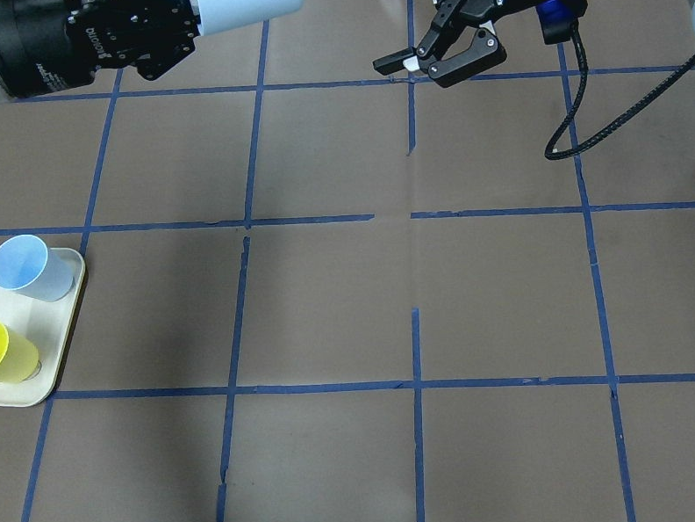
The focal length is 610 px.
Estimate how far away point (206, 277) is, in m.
0.86
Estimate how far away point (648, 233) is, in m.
0.85
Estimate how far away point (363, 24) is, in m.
1.04
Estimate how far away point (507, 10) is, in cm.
46.9
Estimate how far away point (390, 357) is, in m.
0.80
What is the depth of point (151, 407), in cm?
79.4
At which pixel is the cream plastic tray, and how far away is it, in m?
(46, 325), 0.841 m
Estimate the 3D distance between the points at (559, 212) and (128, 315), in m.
0.62
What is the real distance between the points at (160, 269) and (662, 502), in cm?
71.5
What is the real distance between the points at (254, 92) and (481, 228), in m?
0.43
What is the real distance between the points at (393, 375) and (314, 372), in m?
0.10
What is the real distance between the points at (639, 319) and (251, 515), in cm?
54.5
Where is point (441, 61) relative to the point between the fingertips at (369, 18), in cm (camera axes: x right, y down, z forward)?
5.8, 4.8, -4.2
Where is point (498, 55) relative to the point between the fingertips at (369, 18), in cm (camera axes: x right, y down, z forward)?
10.2, 4.4, -4.3
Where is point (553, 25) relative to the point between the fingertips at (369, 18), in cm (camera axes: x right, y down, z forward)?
15.6, 0.6, 0.4
